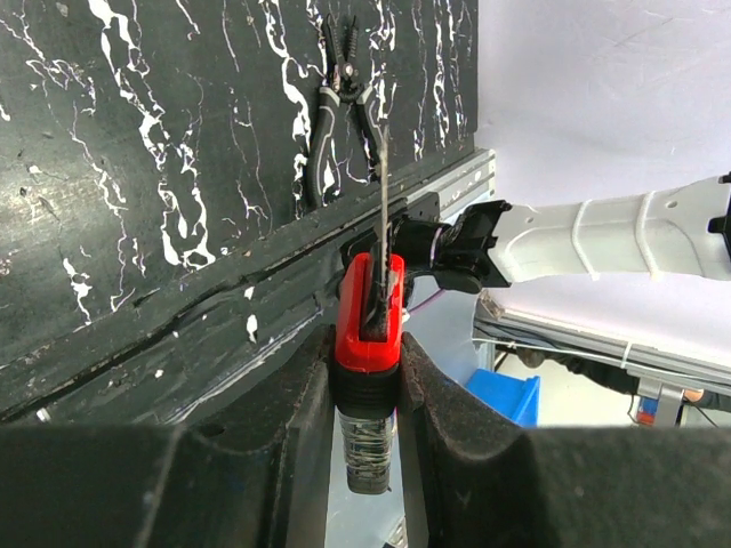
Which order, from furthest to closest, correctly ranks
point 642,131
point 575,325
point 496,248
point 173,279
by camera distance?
point 575,325, point 642,131, point 496,248, point 173,279

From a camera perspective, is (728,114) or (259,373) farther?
(728,114)

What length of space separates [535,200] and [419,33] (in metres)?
0.33

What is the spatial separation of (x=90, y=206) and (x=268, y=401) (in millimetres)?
261

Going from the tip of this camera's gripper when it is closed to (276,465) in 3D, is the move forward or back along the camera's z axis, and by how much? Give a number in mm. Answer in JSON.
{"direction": "back", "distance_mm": 93}

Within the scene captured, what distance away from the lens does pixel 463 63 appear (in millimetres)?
657

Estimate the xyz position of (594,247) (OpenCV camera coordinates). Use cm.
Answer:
(19.0, -2.2, 40.6)

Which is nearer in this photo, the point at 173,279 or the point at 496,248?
the point at 173,279

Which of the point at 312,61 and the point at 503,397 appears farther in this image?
the point at 503,397

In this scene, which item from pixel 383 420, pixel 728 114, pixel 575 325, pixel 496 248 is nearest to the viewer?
pixel 383 420

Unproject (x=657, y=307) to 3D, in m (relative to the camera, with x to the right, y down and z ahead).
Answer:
(0.438, 0.051, 0.729)

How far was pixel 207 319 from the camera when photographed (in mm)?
388

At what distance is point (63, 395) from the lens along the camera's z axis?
1.005 ft

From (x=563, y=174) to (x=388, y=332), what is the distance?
688mm

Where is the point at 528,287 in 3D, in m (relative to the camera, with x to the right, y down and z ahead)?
(0.277, 0.022, 0.836)

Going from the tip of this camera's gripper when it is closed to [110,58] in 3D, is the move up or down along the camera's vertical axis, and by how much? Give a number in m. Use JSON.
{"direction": "up", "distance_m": 0.145}

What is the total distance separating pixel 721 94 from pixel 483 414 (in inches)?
26.74

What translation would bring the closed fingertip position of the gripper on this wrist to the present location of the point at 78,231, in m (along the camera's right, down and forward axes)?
(-0.170, -0.044, 0.144)

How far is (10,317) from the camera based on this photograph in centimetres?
27.2

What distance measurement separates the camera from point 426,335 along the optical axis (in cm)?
71.7

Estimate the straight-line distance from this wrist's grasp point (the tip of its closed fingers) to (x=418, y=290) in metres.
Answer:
0.52

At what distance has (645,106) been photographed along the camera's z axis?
2.048 feet

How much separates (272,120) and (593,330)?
0.63m

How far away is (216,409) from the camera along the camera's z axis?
40.7 centimetres

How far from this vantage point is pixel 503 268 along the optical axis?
18.71 inches

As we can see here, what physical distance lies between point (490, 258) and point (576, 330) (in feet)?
1.35

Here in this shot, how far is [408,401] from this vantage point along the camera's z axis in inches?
3.67
